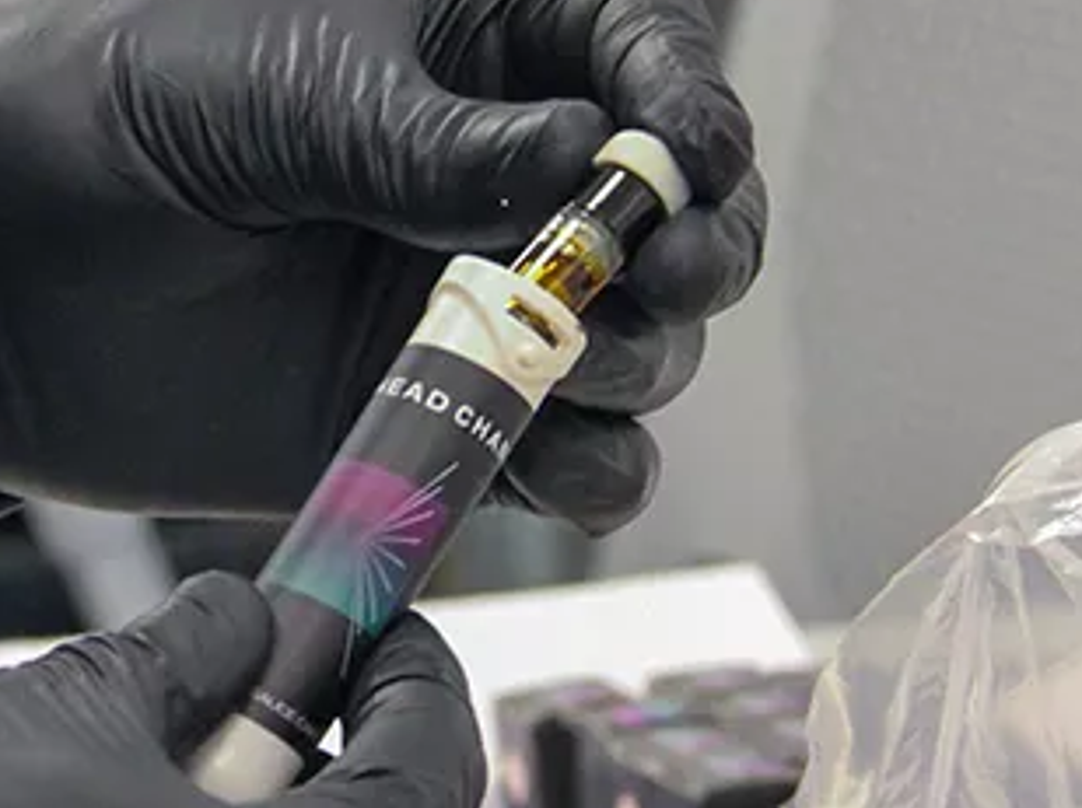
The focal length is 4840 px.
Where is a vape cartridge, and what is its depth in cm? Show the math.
Pixel: (425, 463)
Edges: (208, 792), (642, 134)
Size in the image = sqrt((642 - 208)**2 + (792 - 134)**2) = 788 px
Actual size ~ 12.8 cm
Depth = focal length * actual size / size in the image = 4840 * 12.8 / 788 = 78.6 cm
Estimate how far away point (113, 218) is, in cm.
88.3
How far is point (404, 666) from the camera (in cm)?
77.6
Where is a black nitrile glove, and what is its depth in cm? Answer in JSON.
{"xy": [278, 215], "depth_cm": 86.9}
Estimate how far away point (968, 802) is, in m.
0.812
